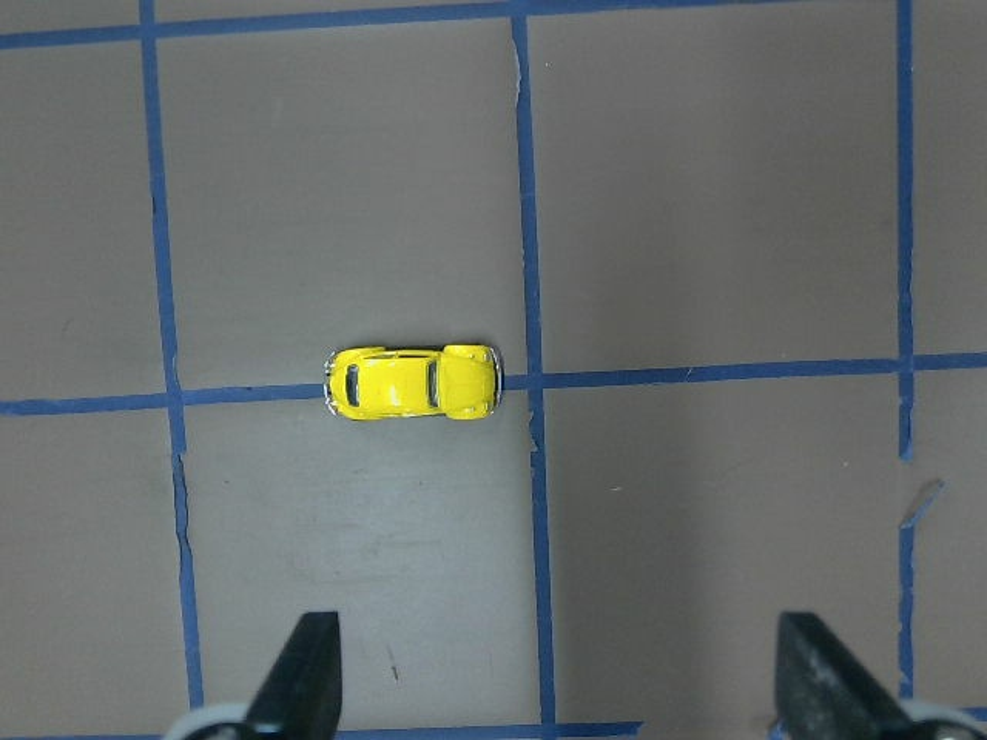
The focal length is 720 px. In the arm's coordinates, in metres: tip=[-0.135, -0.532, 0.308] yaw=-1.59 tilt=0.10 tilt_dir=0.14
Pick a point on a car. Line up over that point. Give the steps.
Car: at (454, 381)
Where the gripper would land: (528, 450)
Error right in the picture ≈ -0.046 m
Error up in the picture ≈ 0.048 m
Picture right, in the arm's axes = (cos(yaw), sin(yaw)) = (cos(-1.59), sin(-1.59)) = (-0.019, -1.000)
Picture up, in the arm's axes = (-sin(yaw), cos(yaw)) = (1.000, -0.019)
Move = error right × picture right + error up × picture up = -0.046 × (-0.019, -1.000) + 0.048 × (1.000, -0.019) = (0.049, 0.045) m
Target = tip + move = (-0.135, -0.532) + (0.049, 0.045) = (-0.086, -0.487) m
Length of the move = √(0.049² + 0.045²) = 0.067 m
Already lined up (within 0.02 m)? 0.067 ≥ 0.02, so no
